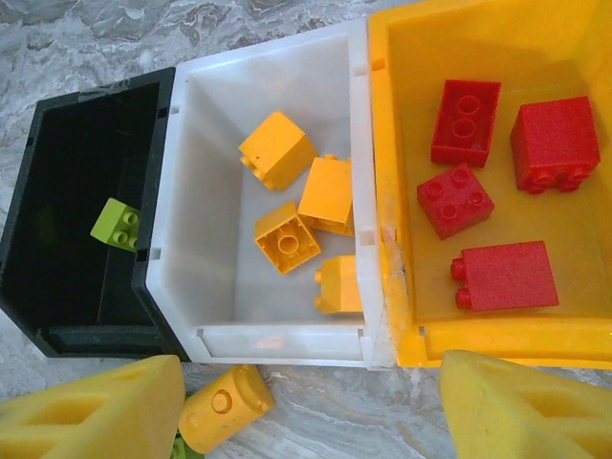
Q: in the end effector's frame, how should the end effector translate to align with the white bin at 206,143?
a) left 6.6 centimeters, then up 1.9 centimeters
b) right 6.6 centimeters, then up 1.9 centimeters

a

Within 2.6 centimeters, is the end effector aimed at the yellow bin at 382,143?
a) No
b) Yes

a

How much distance separates the camera from the white bin at 206,143?
a) 43.7 centimeters
b) 24.3 centimeters

b

